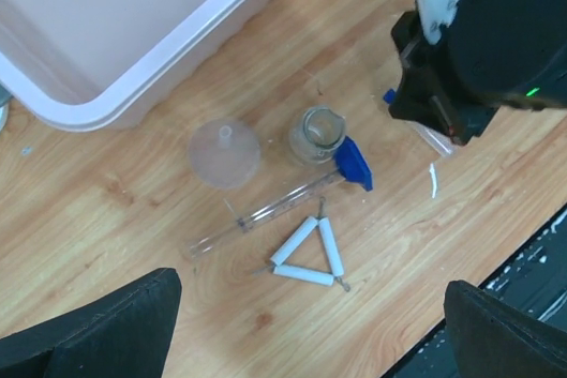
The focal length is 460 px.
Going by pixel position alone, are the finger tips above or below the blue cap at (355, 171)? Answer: below
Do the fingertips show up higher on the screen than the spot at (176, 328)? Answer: yes
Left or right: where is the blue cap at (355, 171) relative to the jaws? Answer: right
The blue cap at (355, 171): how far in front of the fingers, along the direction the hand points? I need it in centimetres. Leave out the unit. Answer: 20.6
